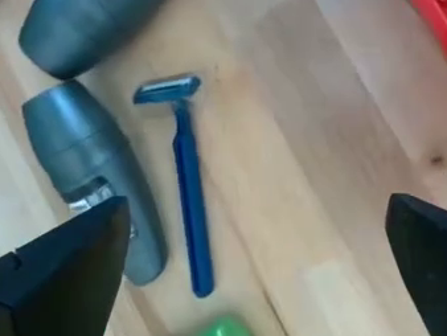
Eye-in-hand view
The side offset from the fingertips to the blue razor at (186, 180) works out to 3.2 centimetres to the left.
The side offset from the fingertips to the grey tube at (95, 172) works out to 7.6 centimetres to the left.
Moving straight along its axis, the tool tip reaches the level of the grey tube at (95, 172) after 9.9 centimetres.
